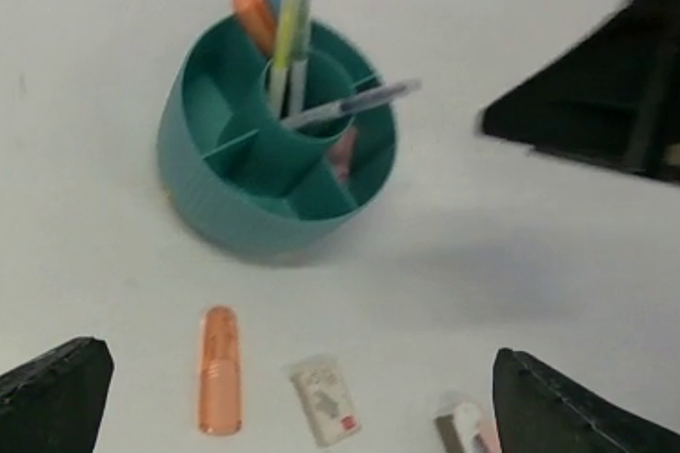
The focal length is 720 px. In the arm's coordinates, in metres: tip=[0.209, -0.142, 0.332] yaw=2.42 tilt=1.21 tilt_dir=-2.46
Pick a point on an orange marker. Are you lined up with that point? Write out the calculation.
Orange marker: pixel (219, 412)
Where the gripper would land if lowered vertically: (89, 447)
Gap right in the image ≈ 0.077 m
Gap up in the image ≈ 0.026 m
Image right, in the arm's axes = (cos(yaw), sin(yaw)) = (cos(2.42), sin(2.42)) = (-0.751, 0.661)
Image up, in the arm's axes = (-sin(yaw), cos(yaw)) = (-0.661, -0.751)
Move = gap right · image right + gap up · image up = 0.077 · (-0.751, 0.661) + 0.026 · (-0.661, -0.751) = (-0.075, 0.031) m
Target = tip + move = (0.209, -0.142) + (-0.075, 0.031) = (0.134, -0.111) m
Distance to move = √((-0.075)² + 0.031²) = 0.081 m
Lined up (within 0.02 m)? 0.081 ≥ 0.02, so no
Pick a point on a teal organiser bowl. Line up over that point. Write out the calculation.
Teal organiser bowl: pixel (291, 191)
Where the gripper would land if lowered vertically: (89, 447)
Gap right in the image ≈ 0.112 m
Gap up in the image ≈ 0.174 m
Image right, in the arm's axes = (cos(yaw), sin(yaw)) = (cos(2.42), sin(2.42)) = (-0.751, 0.661)
Image up, in the arm's axes = (-sin(yaw), cos(yaw)) = (-0.661, -0.751)
Move = gap right · image right + gap up · image up = 0.112 · (-0.751, 0.661) + 0.174 · (-0.661, -0.751) = (-0.199, -0.057) m
Target = tip + move = (0.209, -0.142) + (-0.199, -0.057) = (0.010, -0.199) m
Distance to move = √((-0.199)² + (-0.057)²) = 0.207 m
Lined up already (within 0.02 m)? 0.207 ≥ 0.02, so no
